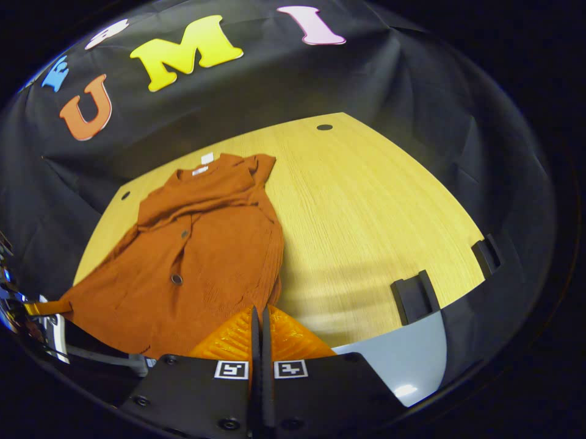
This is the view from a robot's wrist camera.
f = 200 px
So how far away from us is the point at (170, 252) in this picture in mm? 312 millimetres
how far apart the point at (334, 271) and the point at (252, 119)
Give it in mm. 665 millimetres
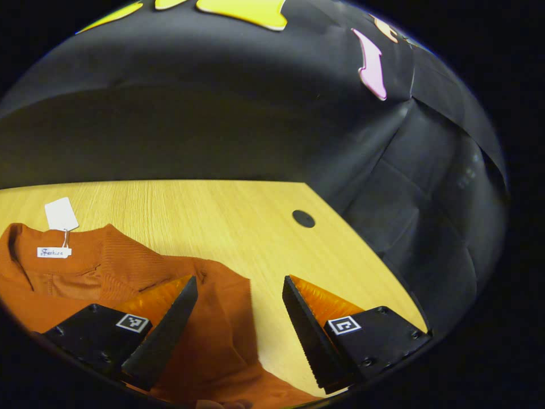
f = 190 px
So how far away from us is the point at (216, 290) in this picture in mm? 169 millimetres
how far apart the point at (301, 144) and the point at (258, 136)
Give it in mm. 114 millimetres
